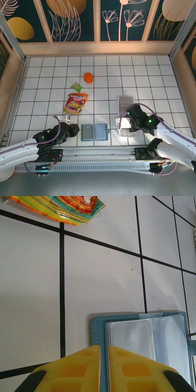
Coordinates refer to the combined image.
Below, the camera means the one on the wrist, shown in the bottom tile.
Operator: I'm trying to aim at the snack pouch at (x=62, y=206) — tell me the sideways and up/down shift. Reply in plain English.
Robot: The gripper is lined up with the snack pouch at (x=62, y=206) once it moves 26 mm to the left and 78 mm up.
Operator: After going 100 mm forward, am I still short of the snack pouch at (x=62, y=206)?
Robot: no
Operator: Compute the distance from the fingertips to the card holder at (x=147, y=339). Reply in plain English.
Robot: From the end effector fingertips to the card holder at (x=147, y=339) it is 79 mm.
